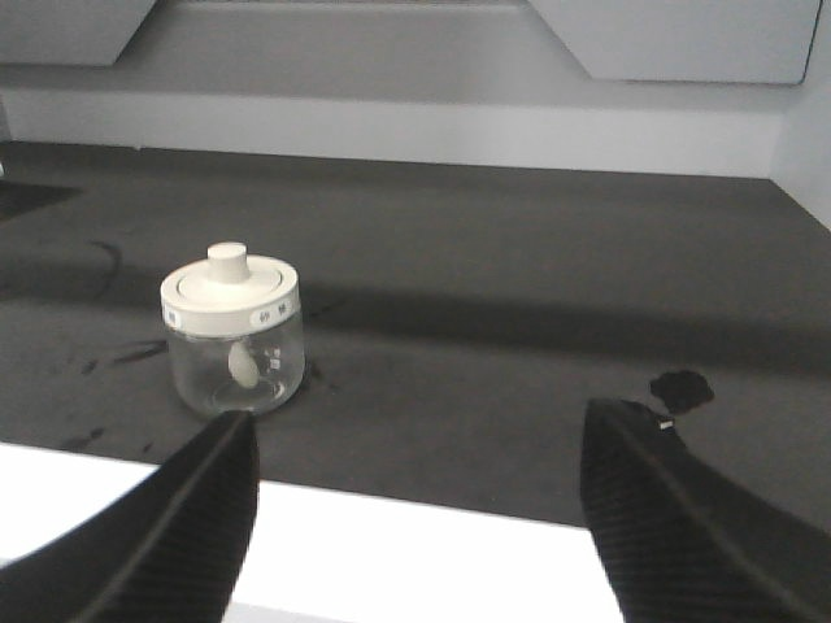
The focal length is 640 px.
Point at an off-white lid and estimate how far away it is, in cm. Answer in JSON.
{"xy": [235, 292], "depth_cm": 38.0}
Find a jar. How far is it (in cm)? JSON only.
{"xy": [231, 317], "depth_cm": 36.6}
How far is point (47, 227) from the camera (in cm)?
71.8
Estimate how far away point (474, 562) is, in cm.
28.1
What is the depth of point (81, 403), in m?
0.42
